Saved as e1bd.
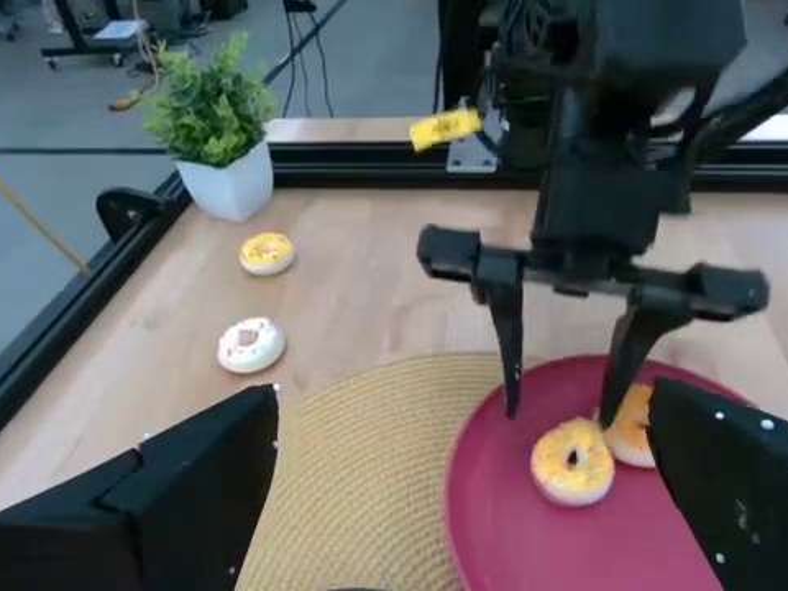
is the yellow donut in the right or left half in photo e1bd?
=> right
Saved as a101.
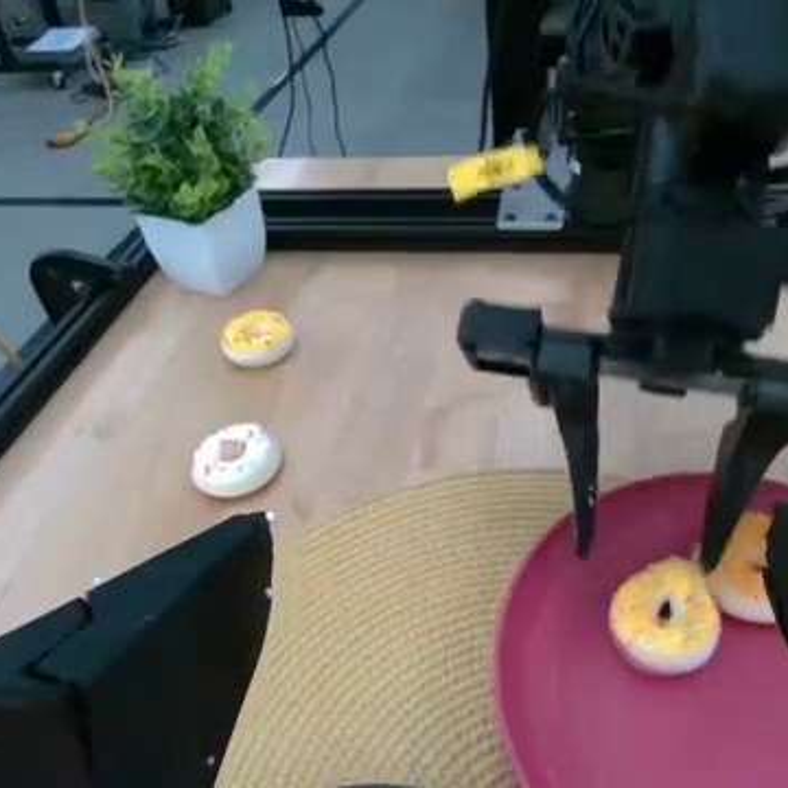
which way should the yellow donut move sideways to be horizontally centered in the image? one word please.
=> left
